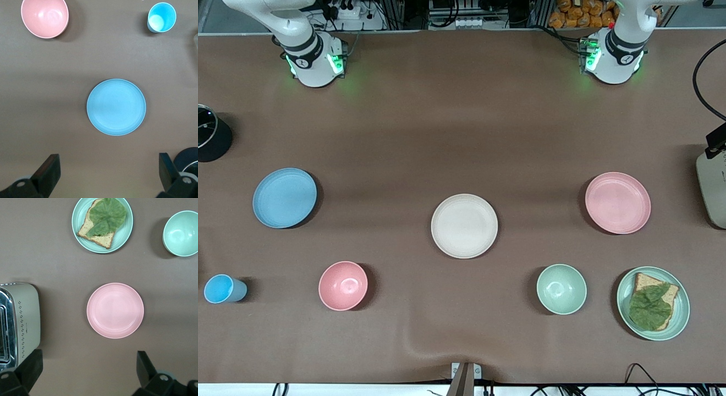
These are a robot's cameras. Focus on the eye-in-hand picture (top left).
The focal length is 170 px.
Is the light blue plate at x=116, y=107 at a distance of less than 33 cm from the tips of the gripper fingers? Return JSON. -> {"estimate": false}
